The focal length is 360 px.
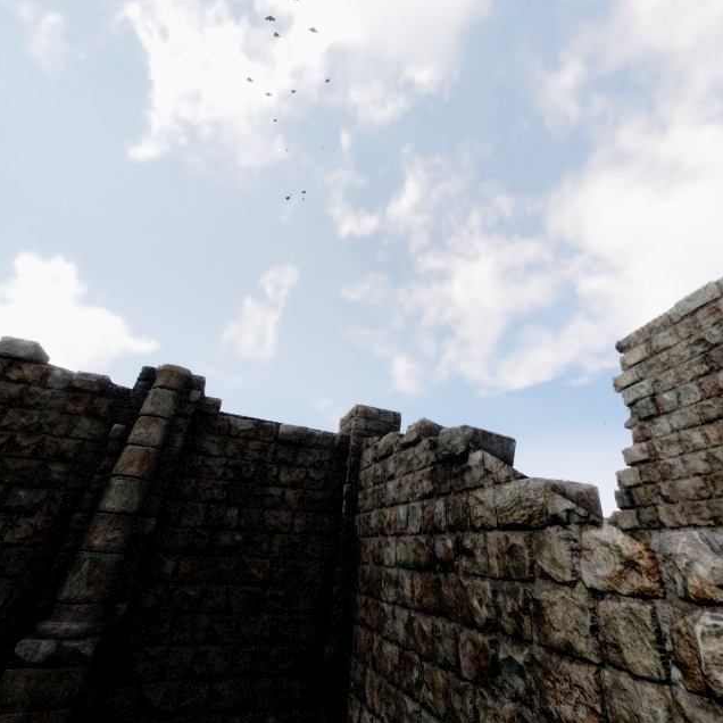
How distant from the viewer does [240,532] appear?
24.7 feet

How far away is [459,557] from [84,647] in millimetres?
5767

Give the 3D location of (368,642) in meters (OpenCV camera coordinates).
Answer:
(0.12, 4.67, 6.01)

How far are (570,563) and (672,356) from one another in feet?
21.3

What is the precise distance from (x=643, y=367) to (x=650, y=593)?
7033 mm

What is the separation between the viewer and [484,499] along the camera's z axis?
4.29 meters

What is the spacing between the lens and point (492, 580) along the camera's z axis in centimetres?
386

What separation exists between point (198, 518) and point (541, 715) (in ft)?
21.3

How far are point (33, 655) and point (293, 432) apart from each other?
17.4ft

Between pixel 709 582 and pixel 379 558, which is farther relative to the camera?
pixel 379 558

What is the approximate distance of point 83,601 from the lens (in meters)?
5.78

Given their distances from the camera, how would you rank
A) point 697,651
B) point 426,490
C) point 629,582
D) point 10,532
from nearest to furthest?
point 697,651, point 629,582, point 426,490, point 10,532

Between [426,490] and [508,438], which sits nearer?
[508,438]

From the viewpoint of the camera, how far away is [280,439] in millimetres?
8514

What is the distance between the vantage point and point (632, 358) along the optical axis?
825 cm

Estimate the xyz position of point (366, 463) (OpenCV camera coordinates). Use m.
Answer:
(0.12, 2.34, 8.31)

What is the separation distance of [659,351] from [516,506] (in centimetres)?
635

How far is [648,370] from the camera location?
7.88m

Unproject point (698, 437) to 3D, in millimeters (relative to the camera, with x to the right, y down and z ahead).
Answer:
(6185, 1399, 6693)

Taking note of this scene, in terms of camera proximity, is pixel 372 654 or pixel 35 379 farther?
pixel 35 379

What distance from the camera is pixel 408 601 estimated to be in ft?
17.1

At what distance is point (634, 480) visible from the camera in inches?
303

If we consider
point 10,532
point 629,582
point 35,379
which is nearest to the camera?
point 629,582
